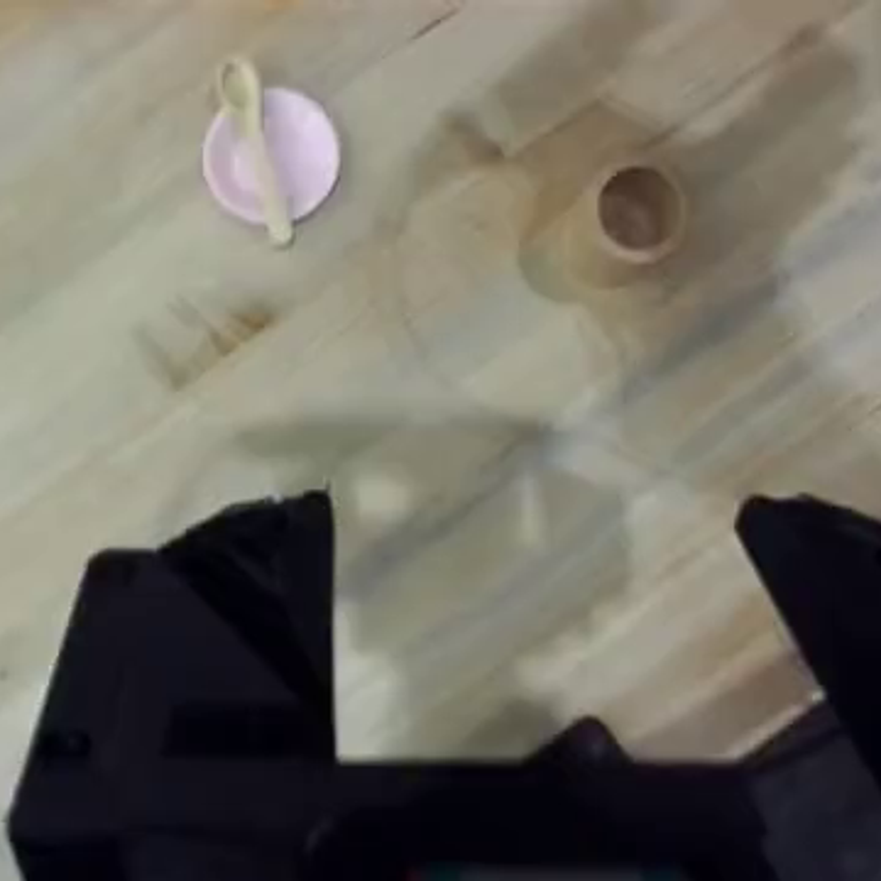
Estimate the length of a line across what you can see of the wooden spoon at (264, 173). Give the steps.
Physical size: about 11.6 cm
Edges: (231, 58), (285, 247)
Size in pixels = sqrt((285 - 231)^2 + (247 - 58)^2) = 197 px
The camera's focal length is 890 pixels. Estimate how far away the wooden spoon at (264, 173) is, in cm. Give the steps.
Depth = focal length * physical size / size in pixels = 890 * 11.6 / 197 = 52.4 cm
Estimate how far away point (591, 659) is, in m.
0.511
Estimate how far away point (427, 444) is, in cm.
51.8
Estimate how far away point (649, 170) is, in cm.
46.9
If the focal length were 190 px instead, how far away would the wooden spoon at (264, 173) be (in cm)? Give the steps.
Depth = focal length * physical size / size in pixels = 190 * 11.6 / 197 = 11.2 cm
